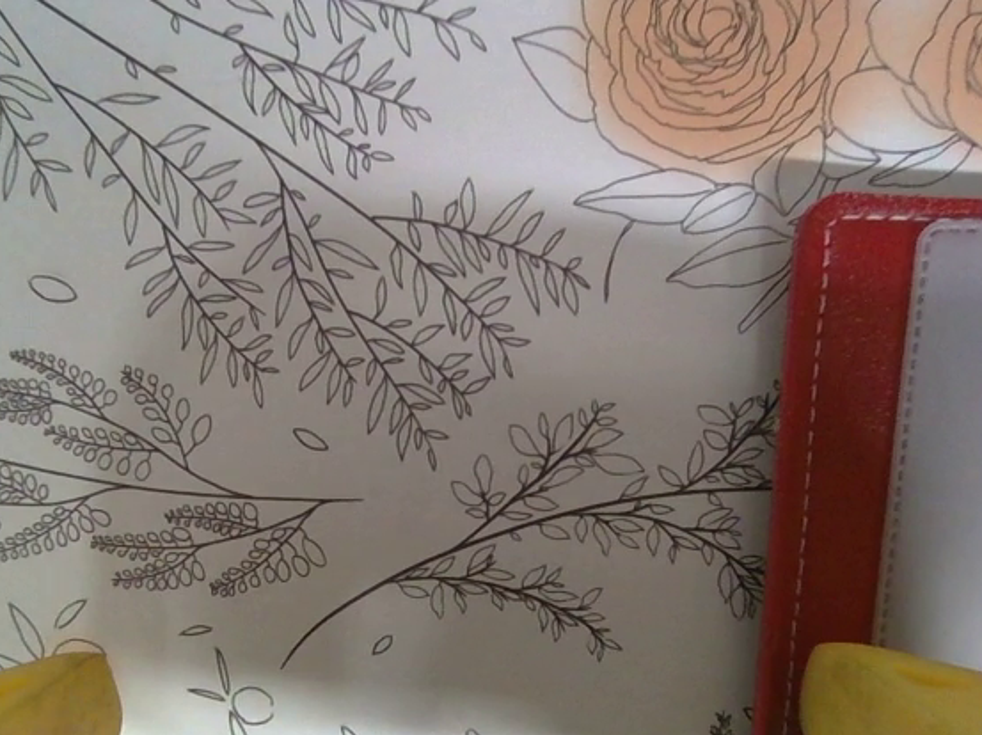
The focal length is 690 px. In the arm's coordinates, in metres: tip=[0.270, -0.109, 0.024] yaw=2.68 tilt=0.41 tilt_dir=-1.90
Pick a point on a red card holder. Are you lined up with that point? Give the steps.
Red card holder: at (855, 256)
Where the gripper would land: (462, 645)
Error right in the picture ~ 0.054 m
Error up in the picture ~ 0.056 m
Picture right, in the arm's axes = (cos(yaw), sin(yaw)) = (cos(2.68), sin(2.68)) = (-0.895, 0.445)
Picture up, in the arm's axes = (-sin(yaw), cos(yaw)) = (-0.445, -0.895)
Move = error right * picture right + error up * picture up = 0.054 * (-0.895, 0.445) + 0.056 * (-0.445, -0.895) = (-0.073, -0.026) m
New position = tip + move = (0.270, -0.109) + (-0.073, -0.026) = (0.197, -0.135) m
Distance to move = sqrt((-0.073)**2 + (-0.026)**2) = 0.077 m
Lined up (within 0.02 m)? 0.077 >= 0.02, so no
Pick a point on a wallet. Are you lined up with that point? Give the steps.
Wallet: at (890, 471)
Where the gripper would land: (462, 645)
Error right in the picture ~ 0.060 m
Error up in the picture ~ 0.028 m
Picture right, in the arm's axes = (cos(yaw), sin(yaw)) = (cos(2.68), sin(2.68)) = (-0.895, 0.445)
Picture up, in the arm's axes = (-sin(yaw), cos(yaw)) = (-0.445, -0.895)
Move = error right * picture right + error up * picture up = 0.060 * (-0.895, 0.445) + 0.028 * (-0.445, -0.895) = (-0.066, 0.002) m
New position = tip + move = (0.270, -0.109) + (-0.066, 0.002) = (0.204, -0.107) m
Distance to move = sqrt((-0.066)**2 + 0.002**2) = 0.066 m
Lined up (within 0.02 m)? 0.066 >= 0.02, so no
